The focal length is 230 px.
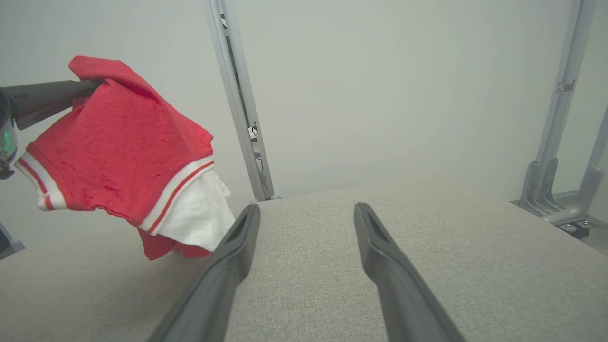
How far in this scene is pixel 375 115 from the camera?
2.377 ft

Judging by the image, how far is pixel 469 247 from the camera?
29.6 centimetres

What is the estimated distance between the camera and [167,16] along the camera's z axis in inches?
23.71

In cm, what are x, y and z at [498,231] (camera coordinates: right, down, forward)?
(27.1, 8.2, 32.1)

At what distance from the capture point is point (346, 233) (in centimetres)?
35.3

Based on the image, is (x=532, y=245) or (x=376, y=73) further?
(x=376, y=73)

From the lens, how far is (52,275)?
35.8cm

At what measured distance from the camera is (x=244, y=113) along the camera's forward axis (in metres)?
0.724

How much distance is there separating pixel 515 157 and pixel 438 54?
46.3 centimetres

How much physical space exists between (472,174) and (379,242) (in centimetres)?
91.6

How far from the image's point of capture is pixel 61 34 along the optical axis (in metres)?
0.596

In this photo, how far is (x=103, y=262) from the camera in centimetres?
36.7

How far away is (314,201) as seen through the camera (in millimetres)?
477

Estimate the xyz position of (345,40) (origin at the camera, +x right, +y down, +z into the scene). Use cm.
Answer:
(11.5, -36.0, 64.4)

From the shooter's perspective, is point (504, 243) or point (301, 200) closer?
point (504, 243)

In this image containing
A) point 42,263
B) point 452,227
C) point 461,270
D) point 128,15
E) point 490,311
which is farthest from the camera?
point 128,15

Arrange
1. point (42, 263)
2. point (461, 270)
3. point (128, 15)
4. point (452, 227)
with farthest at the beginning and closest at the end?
1. point (128, 15)
2. point (42, 263)
3. point (452, 227)
4. point (461, 270)

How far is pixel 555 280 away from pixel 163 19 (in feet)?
2.936

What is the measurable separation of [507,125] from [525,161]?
0.166 meters

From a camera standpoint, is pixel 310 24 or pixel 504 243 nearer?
pixel 504 243

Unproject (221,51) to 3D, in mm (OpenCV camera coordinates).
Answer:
(-225, -330, 645)

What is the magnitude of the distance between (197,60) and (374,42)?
0.491 meters

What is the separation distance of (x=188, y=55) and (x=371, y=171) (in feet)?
2.126
